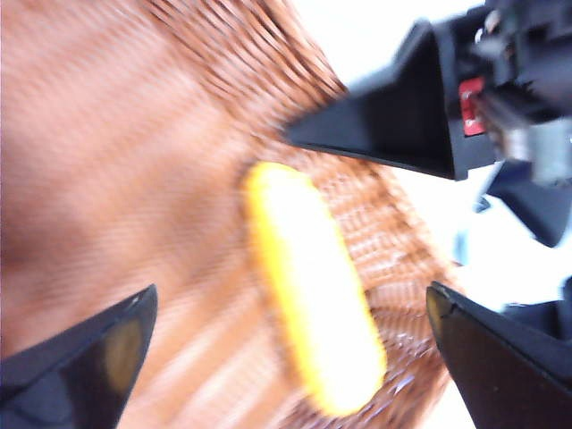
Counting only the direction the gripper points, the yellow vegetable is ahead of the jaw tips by 8.1 cm.
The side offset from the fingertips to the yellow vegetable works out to 2.6 cm right.
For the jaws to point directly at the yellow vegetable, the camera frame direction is down.
